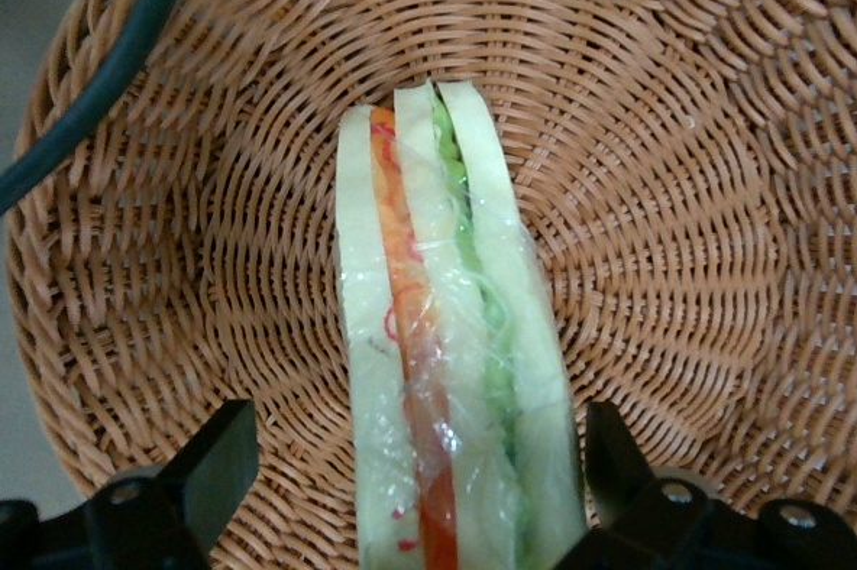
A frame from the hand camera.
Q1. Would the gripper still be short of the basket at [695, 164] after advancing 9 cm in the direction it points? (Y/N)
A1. N

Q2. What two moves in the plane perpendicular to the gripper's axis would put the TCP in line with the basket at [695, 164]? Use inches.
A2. Shift 3.6 in to the right and 2.7 in up.

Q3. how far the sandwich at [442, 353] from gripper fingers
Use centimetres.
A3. Around 4.5 cm to the sandwich at [442, 353].

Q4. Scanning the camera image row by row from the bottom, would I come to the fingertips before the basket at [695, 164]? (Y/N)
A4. Y.

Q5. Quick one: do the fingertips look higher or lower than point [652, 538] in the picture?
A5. In the picture, the fingertips appear higher than point [652, 538].

